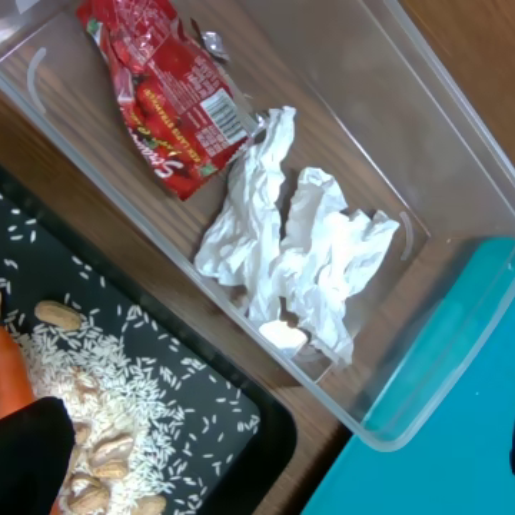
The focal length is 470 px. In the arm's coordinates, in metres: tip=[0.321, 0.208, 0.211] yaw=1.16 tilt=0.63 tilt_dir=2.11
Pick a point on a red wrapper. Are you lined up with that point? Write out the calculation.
Red wrapper: pixel (179, 109)
Spot straight below the gripper: (156, 324)
Gap right in the image ≈ 0.008 m
Gap up in the image ≈ 0.132 m
Image right, in the arm's axes = (cos(yaw), sin(yaw)) = (cos(1.16), sin(1.16)) = (0.399, 0.917)
Image up, in the arm's axes = (-sin(yaw), cos(yaw)) = (-0.917, 0.399)
Move = gap right × image right + gap up × image up = 0.008 × (0.399, 0.917) + 0.132 × (-0.917, 0.399) = (-0.118, 0.060) m
New position = tip + move = (0.321, 0.208) + (-0.118, 0.060) = (0.203, 0.268) m
Length of the move = √((-0.118)² + 0.060²) = 0.132 m
Lined up (within 0.02 m)? 0.132 ≥ 0.02, so no
